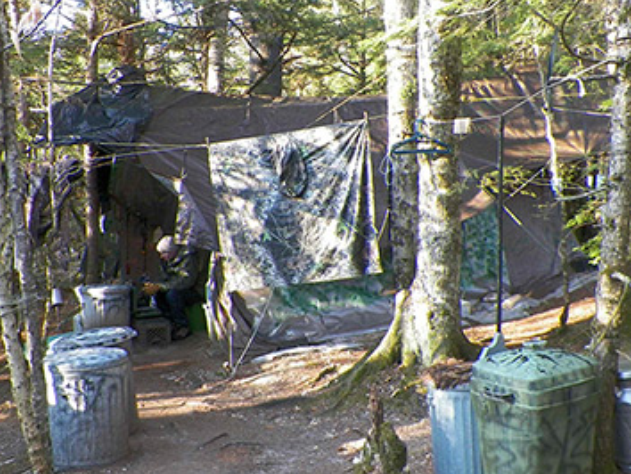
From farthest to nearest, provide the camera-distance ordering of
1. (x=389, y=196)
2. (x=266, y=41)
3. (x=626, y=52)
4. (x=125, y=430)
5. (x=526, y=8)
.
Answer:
(x=266, y=41) > (x=389, y=196) > (x=125, y=430) > (x=526, y=8) > (x=626, y=52)

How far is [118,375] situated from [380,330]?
4.40m

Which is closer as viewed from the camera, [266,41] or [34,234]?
[34,234]

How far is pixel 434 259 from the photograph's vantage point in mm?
6892

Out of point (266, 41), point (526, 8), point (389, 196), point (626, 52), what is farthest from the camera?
point (266, 41)

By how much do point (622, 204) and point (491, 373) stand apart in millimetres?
1334

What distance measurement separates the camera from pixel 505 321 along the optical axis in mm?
9868

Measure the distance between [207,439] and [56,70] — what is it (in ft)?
29.3

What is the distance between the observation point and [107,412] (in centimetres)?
611

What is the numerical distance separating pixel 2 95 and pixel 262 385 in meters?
5.01

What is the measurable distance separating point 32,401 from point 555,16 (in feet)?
16.0

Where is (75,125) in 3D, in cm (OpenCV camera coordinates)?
(-312, -144, 948)

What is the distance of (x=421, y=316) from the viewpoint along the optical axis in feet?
23.1

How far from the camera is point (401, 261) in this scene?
28.5ft

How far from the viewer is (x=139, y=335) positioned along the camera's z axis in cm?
1086

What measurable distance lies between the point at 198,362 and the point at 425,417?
4.13m

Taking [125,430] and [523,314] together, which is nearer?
[125,430]

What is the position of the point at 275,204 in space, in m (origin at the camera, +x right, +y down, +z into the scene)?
(-0.48, -0.39, 8.77)

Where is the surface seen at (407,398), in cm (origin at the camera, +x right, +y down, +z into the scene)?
(85, 150, 678)

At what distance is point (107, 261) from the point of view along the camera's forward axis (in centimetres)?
1180

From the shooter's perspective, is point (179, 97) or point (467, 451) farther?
point (179, 97)

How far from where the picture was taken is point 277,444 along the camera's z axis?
259 inches

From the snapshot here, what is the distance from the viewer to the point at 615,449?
4.75 m
